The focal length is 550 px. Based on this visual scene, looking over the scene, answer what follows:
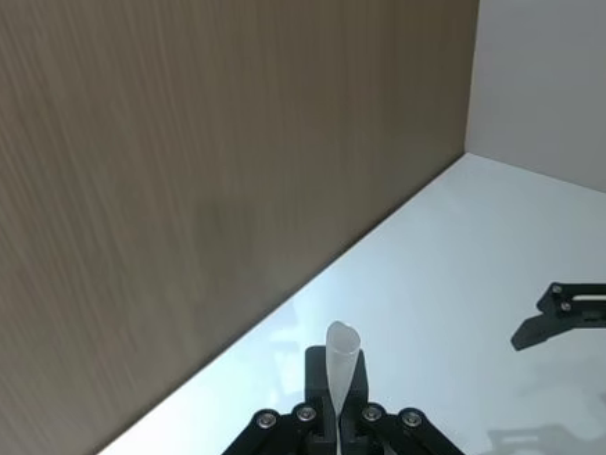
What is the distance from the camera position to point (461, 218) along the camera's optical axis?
692 millimetres

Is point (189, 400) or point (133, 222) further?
point (189, 400)

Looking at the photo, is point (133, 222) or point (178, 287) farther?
point (178, 287)

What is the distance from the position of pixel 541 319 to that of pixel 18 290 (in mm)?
319

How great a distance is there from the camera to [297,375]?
0.512 metres

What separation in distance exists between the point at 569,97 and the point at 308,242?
375mm

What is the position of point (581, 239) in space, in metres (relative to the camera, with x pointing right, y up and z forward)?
(0.330, -0.014, 0.636)

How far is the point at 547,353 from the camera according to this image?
0.504m

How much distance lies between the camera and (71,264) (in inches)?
15.06

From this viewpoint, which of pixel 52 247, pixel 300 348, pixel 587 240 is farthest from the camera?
pixel 587 240

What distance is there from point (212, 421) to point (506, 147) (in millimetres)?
551

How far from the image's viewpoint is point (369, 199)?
26.25 inches

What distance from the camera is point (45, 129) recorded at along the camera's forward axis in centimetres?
33.4

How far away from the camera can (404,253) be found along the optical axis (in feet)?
2.124

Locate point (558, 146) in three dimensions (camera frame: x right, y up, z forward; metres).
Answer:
(0.337, 0.107, 0.714)

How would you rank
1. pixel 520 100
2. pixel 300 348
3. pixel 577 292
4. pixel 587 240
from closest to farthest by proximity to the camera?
pixel 577 292, pixel 300 348, pixel 587 240, pixel 520 100

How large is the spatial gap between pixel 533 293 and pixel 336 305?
8.23 inches

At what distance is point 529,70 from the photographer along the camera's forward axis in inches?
26.95

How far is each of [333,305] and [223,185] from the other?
195mm

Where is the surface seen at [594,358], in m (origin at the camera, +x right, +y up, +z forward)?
(0.270, -0.121, 0.494)

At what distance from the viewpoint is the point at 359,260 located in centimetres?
64.3

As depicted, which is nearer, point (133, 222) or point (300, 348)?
point (133, 222)

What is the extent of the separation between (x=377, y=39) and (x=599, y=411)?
0.401 metres
